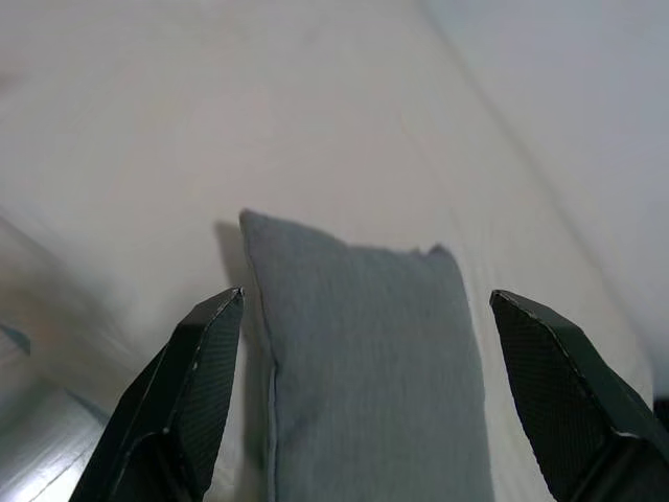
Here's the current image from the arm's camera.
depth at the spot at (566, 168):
0.834 m
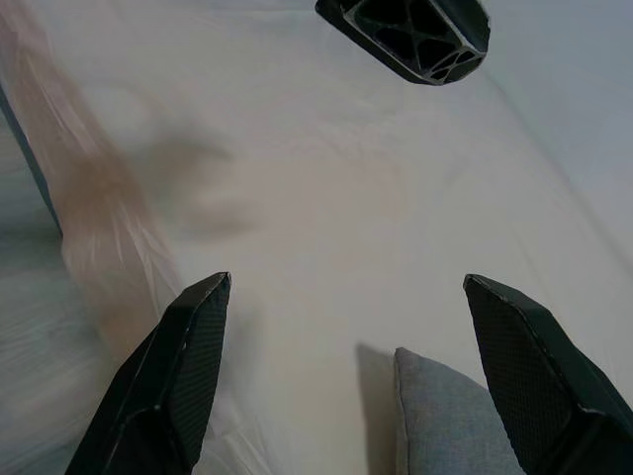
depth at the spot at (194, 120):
0.406 m
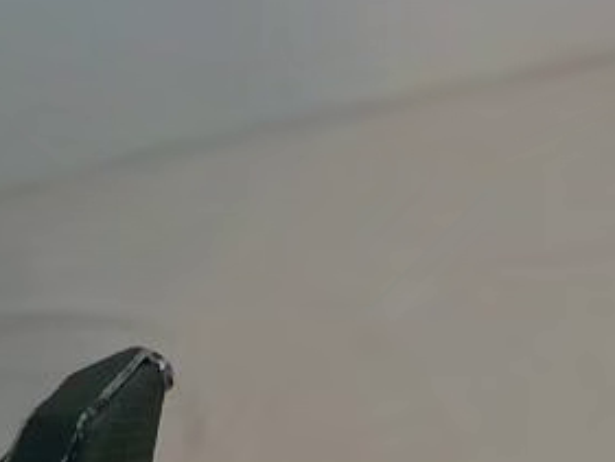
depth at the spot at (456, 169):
0.811 m
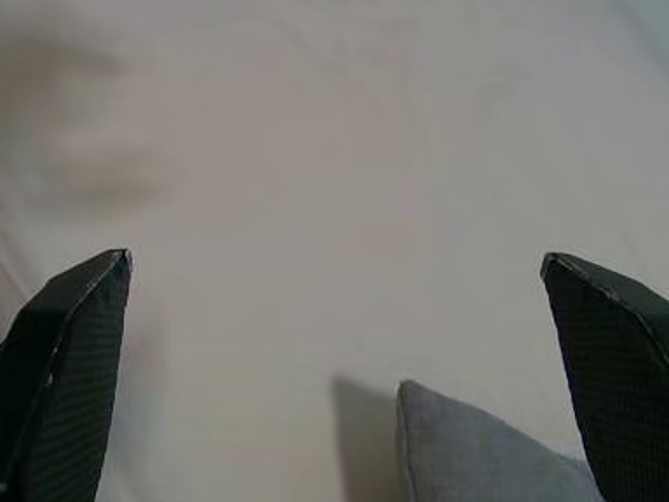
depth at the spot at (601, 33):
0.777 m
